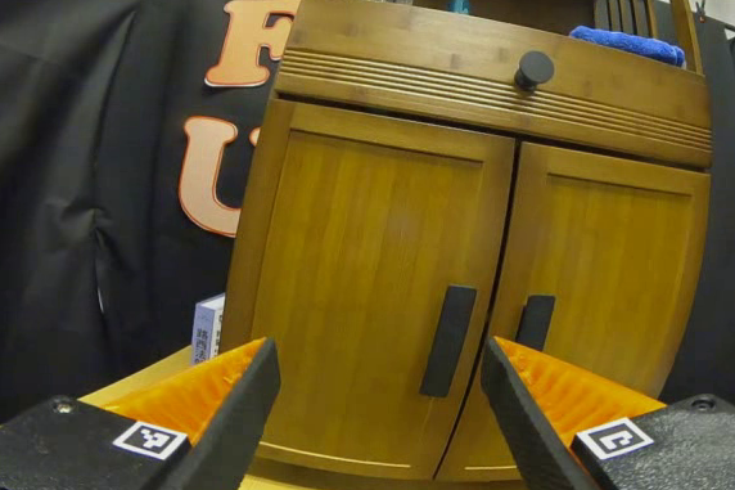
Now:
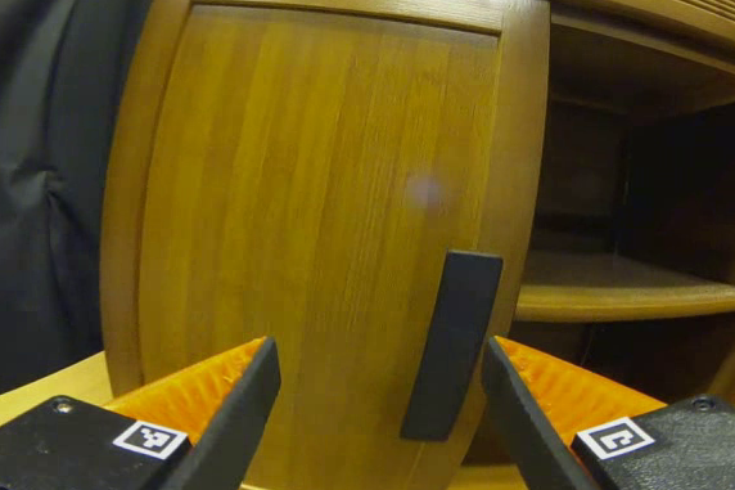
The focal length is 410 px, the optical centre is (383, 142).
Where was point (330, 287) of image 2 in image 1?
[380, 306]
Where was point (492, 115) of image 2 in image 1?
[474, 211]
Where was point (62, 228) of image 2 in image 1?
[106, 260]
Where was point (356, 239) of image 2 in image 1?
[395, 279]
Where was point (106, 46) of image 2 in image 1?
[149, 101]
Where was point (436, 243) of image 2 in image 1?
[441, 280]
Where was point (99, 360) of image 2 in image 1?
[149, 373]
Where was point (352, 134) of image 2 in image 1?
[395, 221]
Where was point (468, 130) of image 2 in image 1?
[460, 219]
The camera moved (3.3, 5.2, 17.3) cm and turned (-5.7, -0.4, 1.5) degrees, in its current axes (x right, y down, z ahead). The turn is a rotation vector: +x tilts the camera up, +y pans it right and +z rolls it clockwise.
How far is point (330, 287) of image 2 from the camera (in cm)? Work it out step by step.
Same point in image 1: (380, 306)
Lens distortion: too large to triangulate
Depth by eye ≈ 21.4 cm
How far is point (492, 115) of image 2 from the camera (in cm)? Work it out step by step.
Same point in image 1: (474, 211)
Lens distortion: too large to triangulate
Depth by eye ≈ 22.3 cm
